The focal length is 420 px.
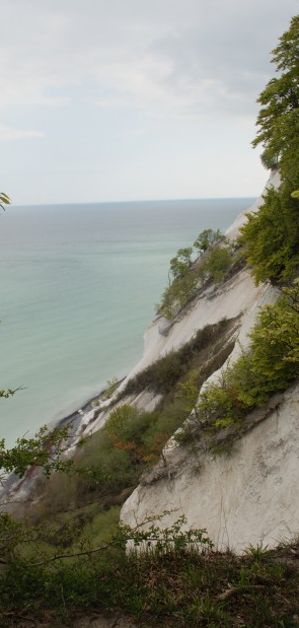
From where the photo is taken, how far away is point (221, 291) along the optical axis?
99.6 ft

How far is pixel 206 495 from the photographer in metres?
13.9

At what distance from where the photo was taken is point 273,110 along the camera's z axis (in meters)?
13.5

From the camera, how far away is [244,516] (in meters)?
11.9

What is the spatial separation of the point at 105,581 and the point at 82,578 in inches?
14.8

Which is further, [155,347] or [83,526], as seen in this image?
[155,347]

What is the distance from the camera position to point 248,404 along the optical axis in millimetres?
12951

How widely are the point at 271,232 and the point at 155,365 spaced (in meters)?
15.7

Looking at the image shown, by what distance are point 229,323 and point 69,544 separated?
14.8 m

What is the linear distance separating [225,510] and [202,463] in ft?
6.84

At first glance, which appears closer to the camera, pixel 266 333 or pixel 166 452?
pixel 266 333

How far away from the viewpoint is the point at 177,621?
18.4 feet

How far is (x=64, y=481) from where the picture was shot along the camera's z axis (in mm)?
23196

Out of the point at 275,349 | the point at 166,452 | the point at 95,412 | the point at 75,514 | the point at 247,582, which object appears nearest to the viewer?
the point at 247,582

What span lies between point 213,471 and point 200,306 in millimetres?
18895

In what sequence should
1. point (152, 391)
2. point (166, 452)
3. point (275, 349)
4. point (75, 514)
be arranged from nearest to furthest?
point (275, 349) → point (166, 452) → point (75, 514) → point (152, 391)

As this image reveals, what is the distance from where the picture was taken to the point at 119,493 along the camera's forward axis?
20602mm

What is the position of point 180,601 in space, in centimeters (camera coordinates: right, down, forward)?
(46, 419, 597)

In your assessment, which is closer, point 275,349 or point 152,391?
point 275,349

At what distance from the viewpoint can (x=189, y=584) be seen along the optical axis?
20.5 feet

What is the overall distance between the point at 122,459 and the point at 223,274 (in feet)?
53.3

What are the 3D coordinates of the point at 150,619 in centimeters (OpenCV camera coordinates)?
(2, 434, 582)

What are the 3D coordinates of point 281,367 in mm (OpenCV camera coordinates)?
(3815, 1562, 11964)
